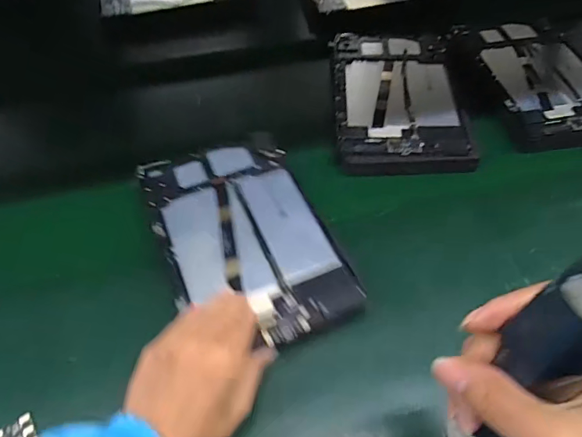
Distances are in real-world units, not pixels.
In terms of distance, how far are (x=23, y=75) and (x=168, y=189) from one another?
1.545ft

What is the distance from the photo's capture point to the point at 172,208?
43.6 cm

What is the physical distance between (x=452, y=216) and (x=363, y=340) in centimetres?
17.2

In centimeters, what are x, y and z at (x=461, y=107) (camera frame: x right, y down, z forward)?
(20.9, -13.5, 51.9)

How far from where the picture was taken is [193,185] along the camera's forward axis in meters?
0.454

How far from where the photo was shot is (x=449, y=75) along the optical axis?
553 millimetres

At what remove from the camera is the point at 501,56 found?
56.9 cm

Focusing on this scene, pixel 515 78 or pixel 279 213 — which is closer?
pixel 279 213

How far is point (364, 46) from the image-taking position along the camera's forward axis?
0.602m

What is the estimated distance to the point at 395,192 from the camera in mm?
466

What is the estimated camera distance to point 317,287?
372 mm

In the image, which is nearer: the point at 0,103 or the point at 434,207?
the point at 434,207

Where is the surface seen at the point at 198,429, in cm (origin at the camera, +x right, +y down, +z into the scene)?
(-5.6, 13.0, 26.9)

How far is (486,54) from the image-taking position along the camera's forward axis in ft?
1.880

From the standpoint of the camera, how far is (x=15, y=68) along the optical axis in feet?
2.421

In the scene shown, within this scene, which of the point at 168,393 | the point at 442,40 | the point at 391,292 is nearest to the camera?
the point at 168,393

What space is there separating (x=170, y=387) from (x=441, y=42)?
0.554 meters

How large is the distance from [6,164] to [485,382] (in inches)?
29.03

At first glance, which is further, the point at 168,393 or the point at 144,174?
the point at 144,174

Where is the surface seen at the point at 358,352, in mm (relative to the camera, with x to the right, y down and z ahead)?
(56, 109, 349)

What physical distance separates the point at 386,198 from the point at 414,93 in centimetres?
16.4

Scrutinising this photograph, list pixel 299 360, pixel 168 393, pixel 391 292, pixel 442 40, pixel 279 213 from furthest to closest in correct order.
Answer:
1. pixel 442 40
2. pixel 279 213
3. pixel 391 292
4. pixel 299 360
5. pixel 168 393

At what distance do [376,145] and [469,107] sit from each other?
0.439ft
